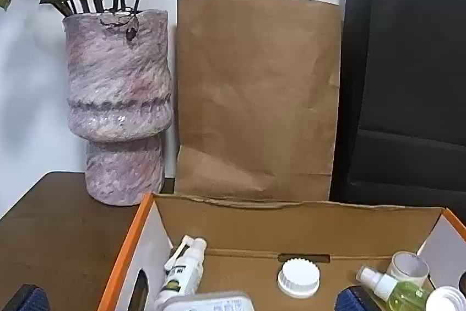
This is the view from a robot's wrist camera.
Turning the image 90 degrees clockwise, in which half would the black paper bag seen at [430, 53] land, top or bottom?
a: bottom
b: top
a
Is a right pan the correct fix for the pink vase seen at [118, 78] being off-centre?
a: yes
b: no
b
